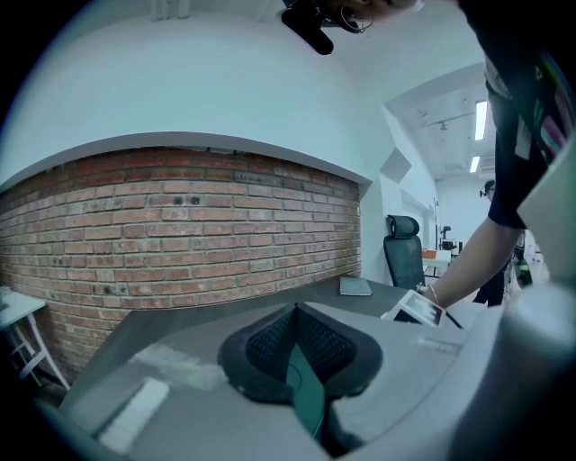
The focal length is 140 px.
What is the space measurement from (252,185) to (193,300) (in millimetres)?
563

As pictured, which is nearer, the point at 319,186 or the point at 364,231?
the point at 319,186

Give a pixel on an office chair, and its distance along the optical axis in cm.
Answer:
[402,261], 77.7 cm

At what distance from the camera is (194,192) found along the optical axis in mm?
475

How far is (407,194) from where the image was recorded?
1295mm

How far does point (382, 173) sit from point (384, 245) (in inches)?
21.13

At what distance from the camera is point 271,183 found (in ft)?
2.093

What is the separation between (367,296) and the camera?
1.858 feet

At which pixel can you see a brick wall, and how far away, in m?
(181, 234), 0.452 m

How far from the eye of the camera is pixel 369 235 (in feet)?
3.034

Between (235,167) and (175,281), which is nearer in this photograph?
(175,281)

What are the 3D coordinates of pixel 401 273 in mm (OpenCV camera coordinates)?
(755, 271, 753)

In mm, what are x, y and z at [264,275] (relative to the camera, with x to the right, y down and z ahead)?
(-124, 201, 619)

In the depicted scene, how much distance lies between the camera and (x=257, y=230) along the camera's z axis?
1.992 feet

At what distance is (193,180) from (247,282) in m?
0.498

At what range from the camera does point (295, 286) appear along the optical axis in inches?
27.67

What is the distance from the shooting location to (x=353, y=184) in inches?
37.59

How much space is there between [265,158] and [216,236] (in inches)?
17.20

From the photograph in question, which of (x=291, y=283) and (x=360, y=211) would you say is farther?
(x=360, y=211)
